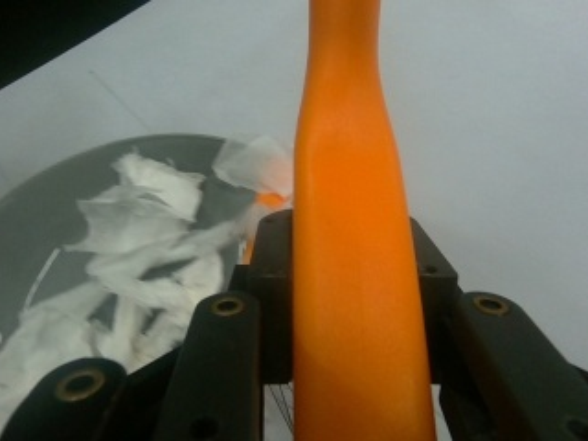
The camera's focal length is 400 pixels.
Which is the more faraway one, the spot at <486, 206> or the spot at <153, 94>?
(a) the spot at <153, 94> (b) the spot at <486, 206>
-> a
Is the spot at <587, 72> more than 10 centimetres from where the picture was taken?
(a) Yes (b) No
-> a
Which has the larger depth value, the spot at <478, 83> or the spot at <526, 186>?
(a) the spot at <478, 83> (b) the spot at <526, 186>
-> a
